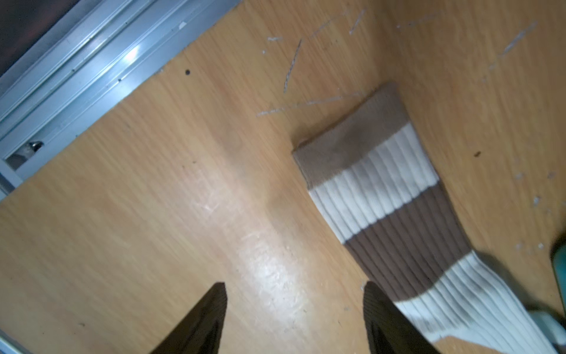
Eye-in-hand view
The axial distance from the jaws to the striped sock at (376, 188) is 5 cm.
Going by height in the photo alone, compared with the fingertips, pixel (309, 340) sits lower.
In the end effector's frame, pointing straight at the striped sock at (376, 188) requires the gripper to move up.
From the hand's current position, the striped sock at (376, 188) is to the right.
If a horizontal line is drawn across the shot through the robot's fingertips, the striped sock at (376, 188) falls above it.
